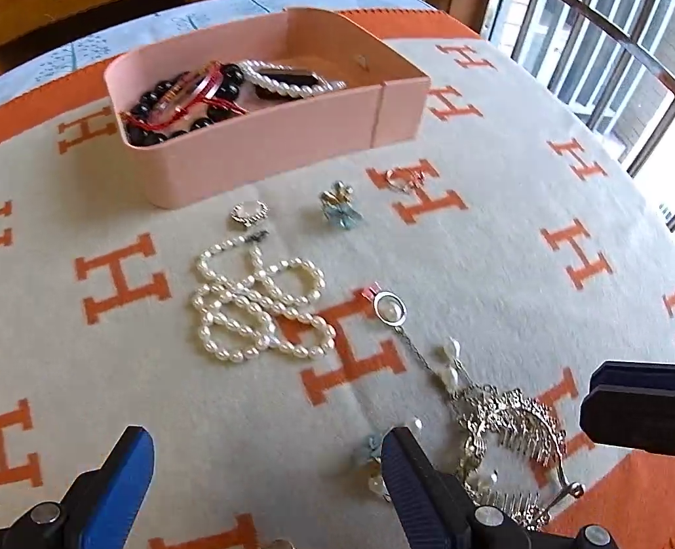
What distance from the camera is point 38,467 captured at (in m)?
0.13

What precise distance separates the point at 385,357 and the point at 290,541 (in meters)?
0.09

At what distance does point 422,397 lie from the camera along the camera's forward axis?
17.1 centimetres

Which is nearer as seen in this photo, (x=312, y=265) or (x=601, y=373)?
(x=601, y=373)

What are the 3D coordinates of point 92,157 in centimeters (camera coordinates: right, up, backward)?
(-16.1, 8.6, -23.0)

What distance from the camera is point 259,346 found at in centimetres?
17.1

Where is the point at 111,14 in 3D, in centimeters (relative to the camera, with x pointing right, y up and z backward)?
(-48.9, 65.5, -71.0)

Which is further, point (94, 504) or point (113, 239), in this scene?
point (113, 239)

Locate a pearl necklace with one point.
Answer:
(257,306)

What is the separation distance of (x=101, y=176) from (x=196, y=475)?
19.2 cm

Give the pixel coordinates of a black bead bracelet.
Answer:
[160, 109]

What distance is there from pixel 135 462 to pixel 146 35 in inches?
16.40

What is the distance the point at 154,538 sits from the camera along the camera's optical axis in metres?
0.12

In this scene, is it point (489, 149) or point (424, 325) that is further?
point (489, 149)

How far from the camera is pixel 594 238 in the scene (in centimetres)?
24.2

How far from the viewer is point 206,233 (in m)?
0.20

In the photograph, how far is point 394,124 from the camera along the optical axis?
9.56 inches

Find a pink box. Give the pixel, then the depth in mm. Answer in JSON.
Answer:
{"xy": [265, 148], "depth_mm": 210}

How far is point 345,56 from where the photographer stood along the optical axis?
0.923ft

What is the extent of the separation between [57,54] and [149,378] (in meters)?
0.41

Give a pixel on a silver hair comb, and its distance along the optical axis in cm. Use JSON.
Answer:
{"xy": [507, 437], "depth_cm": 16.5}
